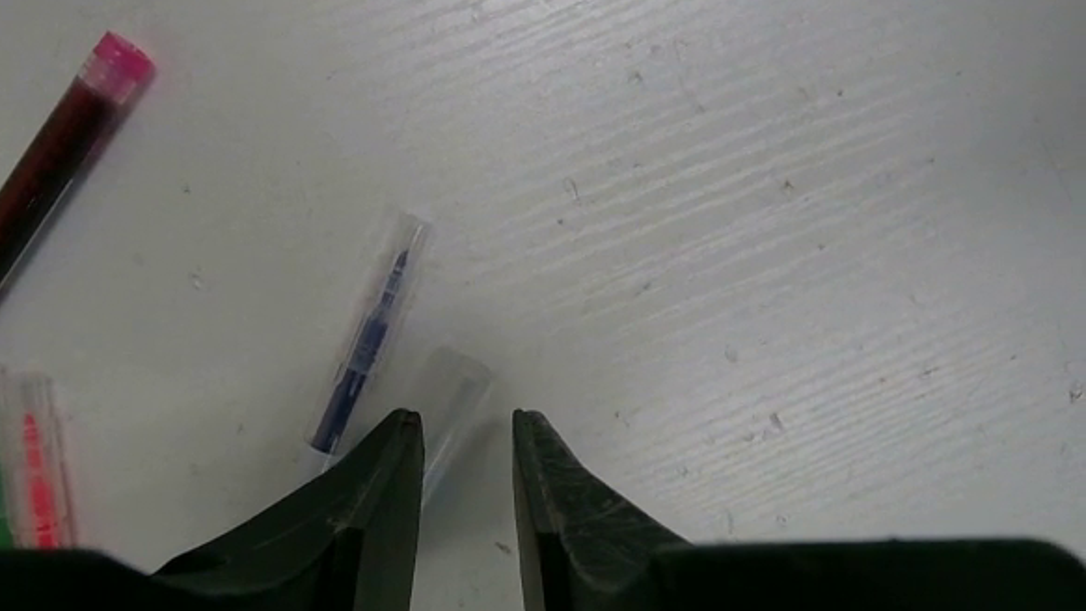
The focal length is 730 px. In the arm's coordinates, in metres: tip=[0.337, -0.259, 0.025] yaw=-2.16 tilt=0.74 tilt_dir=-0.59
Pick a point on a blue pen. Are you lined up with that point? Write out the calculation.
Blue pen: pixel (392, 285)
Where the gripper would land if lowered vertically: (468, 410)
Offset right in the image ≈ -0.016 m
Offset up in the image ≈ 0.028 m
Image right, in the arm's axes = (cos(yaw), sin(yaw)) = (cos(-2.16), sin(-2.16)) = (-0.556, -0.831)
Image up, in the arm's axes = (-sin(yaw), cos(yaw)) = (0.831, -0.556)
Move = offset right * image right + offset up * image up = -0.016 * (-0.556, -0.831) + 0.028 * (0.831, -0.556) = (0.032, -0.002) m
Goal = tip + move = (0.337, -0.259) + (0.032, -0.002) = (0.369, -0.261) m
Length of the move = sqrt(0.032^2 + (-0.002)^2) = 0.032 m
Lined up (within 0.02 m)? 0.032 >= 0.02, so no
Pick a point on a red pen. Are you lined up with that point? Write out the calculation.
Red pen: pixel (114, 71)
Where the gripper would land if lowered vertically: (468, 410)
Offset right in the image ≈ -0.068 m
Offset up in the image ≈ 0.070 m
Image right, in the arm's axes = (cos(yaw), sin(yaw)) = (cos(-2.16), sin(-2.16)) = (-0.556, -0.831)
Image up, in the arm's axes = (-sin(yaw), cos(yaw)) = (0.831, -0.556)
Move = offset right * image right + offset up * image up = -0.068 * (-0.556, -0.831) + 0.070 * (0.831, -0.556) = (0.096, 0.018) m
Goal = tip + move = (0.337, -0.259) + (0.096, 0.018) = (0.433, -0.241) m
Length of the move = sqrt(0.096^2 + 0.018^2) = 0.098 m
Lined up (within 0.02 m)? 0.098 >= 0.02, so no
